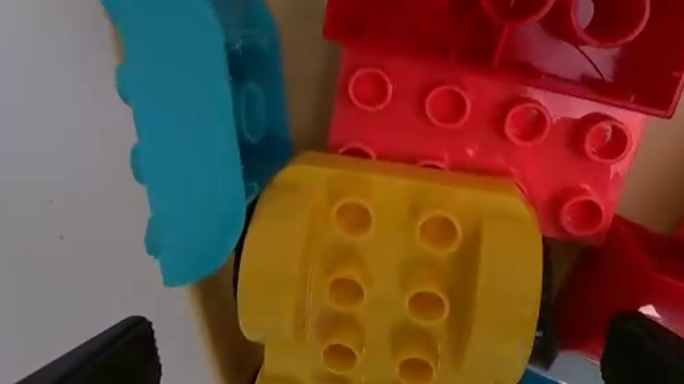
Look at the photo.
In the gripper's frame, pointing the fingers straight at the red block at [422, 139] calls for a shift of 0.8 centimeters to the right and 2.8 centimeters up.
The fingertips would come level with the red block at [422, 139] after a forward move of 2.7 centimeters.
